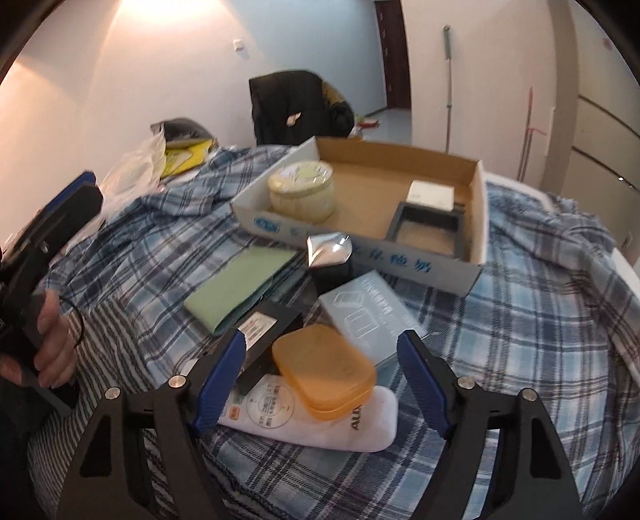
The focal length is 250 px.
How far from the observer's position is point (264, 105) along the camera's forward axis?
1.23 metres

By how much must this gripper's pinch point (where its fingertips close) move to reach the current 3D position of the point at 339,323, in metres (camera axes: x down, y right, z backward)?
(-0.001, 0.012, -0.023)

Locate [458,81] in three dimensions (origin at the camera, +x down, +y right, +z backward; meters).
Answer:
(-1.085, 0.814, -0.946)

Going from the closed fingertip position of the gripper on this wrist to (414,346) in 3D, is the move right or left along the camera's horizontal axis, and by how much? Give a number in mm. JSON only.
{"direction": "right", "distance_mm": 37}

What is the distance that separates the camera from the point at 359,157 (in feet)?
1.05

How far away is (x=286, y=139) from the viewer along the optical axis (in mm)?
1377

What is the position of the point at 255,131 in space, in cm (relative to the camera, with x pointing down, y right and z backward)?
(-87.9, -41.0, -137.9)

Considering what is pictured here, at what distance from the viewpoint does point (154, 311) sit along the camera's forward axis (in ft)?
0.66

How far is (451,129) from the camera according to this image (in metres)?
1.20

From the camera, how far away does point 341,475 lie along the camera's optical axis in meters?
0.10

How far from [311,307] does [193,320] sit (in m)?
0.11

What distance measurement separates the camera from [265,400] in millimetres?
126

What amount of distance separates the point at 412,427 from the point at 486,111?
1.61m

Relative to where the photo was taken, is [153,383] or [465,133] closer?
[153,383]

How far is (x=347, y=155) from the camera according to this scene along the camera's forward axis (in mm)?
327

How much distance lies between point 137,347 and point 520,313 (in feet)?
1.07

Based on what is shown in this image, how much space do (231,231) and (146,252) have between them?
0.464ft

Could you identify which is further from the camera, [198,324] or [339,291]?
[198,324]

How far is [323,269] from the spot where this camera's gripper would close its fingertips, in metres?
0.05

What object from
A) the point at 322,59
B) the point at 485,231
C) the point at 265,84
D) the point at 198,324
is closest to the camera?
the point at 485,231

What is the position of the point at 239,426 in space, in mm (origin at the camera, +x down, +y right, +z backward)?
(93, -46, -116)

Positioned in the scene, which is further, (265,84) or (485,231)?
(265,84)

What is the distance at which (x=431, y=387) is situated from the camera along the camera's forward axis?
0.228ft

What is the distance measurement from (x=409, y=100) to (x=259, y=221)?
429.5cm

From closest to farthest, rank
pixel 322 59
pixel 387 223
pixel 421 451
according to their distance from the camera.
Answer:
pixel 421 451
pixel 387 223
pixel 322 59

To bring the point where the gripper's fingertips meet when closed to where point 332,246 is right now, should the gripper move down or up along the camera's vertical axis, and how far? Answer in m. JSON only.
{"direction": "up", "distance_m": 0.051}

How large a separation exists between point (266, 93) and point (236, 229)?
1356 millimetres
